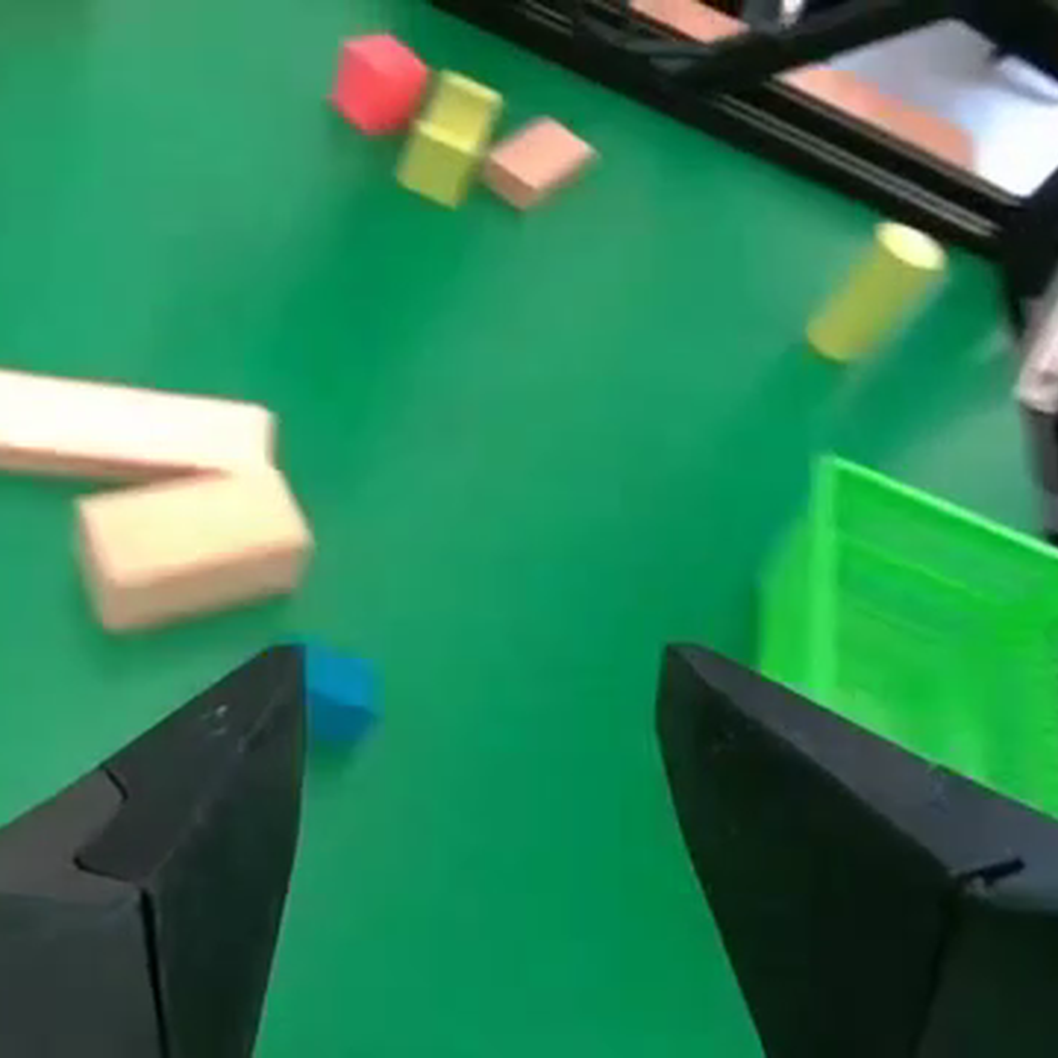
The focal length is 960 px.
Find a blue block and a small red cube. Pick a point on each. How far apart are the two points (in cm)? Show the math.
Blue block: pixel (342, 689), depth ≈ 26.4 cm
Small red cube: pixel (380, 69), depth ≈ 44.2 cm
Gap across the image ≈ 26.1 cm
Depth gap = 44.2 − 26.4 = 17.8 cm
Distance = √(gap across the image² + depth gap²) = √(26.1² + 17.8²) = 31.6 cm
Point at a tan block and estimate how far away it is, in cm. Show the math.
Pixel: (198, 542)
Edges: (84, 567), (306, 526)
Size in pixels = √((306 − 84)² + (567 − 526)²) = 226 px
Physical size ≈ 6.4 cm
Depth = focal length × physical size ÷ size in pixels = 960 × 6.4 ÷ 226 = 27.2 cm
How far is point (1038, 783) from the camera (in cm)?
31.1
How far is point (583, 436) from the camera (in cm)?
38.2
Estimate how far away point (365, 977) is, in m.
0.25
